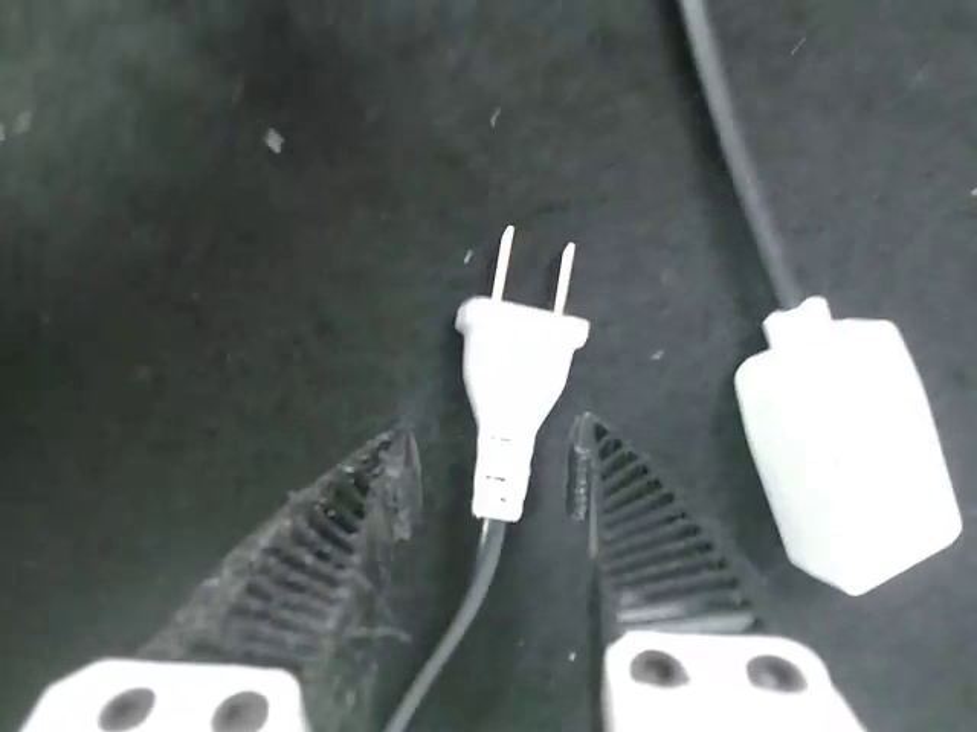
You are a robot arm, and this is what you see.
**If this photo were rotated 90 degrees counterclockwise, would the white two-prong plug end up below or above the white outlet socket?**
below

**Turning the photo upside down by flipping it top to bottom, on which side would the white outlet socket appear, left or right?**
right

